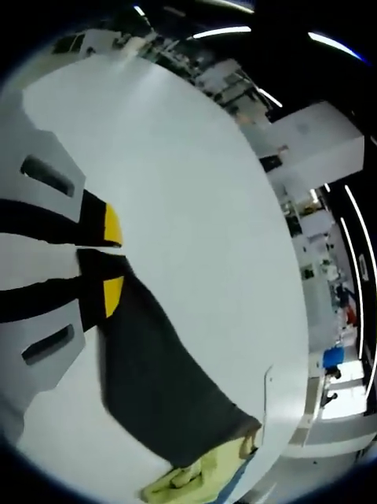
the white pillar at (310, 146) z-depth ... 174.3 cm
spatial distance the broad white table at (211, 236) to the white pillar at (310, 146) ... 304.5 cm
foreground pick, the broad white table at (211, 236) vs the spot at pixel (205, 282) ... The spot at pixel (205, 282)
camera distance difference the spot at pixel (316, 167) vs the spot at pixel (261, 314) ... 165.1 cm
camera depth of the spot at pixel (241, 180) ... 50.1 cm
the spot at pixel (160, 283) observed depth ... 19.1 cm
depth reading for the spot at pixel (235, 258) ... 31.3 cm
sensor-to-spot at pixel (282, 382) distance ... 33.7 cm
